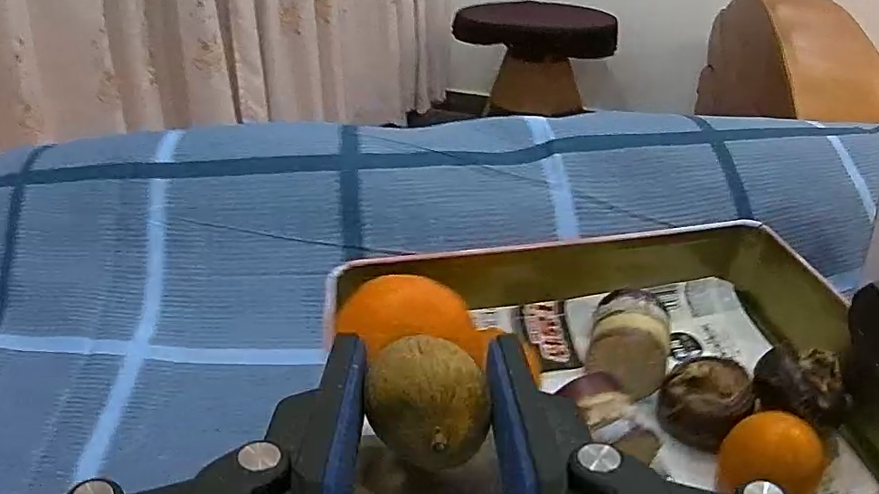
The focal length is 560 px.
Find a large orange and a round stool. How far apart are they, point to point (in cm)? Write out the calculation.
Large orange: at (388, 309), depth ~ 16.4 cm
Round stool: at (543, 35), depth ~ 182.0 cm
Difference across the image ~ 75.8 cm
Depth difference = 182.0 - 16.4 = 165.6 cm
Total distance = sqrt(difference across the image**2 + depth difference**2) = sqrt(75.8**2 + 165.6**2) = 182.1 cm
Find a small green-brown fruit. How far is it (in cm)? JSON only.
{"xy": [428, 403], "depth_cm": 10.2}
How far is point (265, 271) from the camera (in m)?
0.26
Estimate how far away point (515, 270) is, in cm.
22.8
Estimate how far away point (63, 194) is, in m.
0.27
